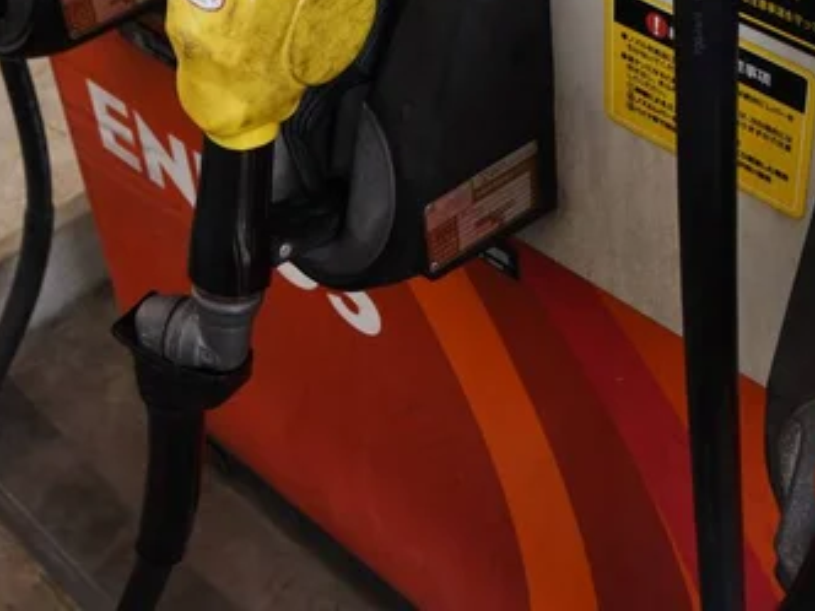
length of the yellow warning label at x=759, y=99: 0.15 m
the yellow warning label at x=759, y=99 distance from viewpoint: 1.45 m
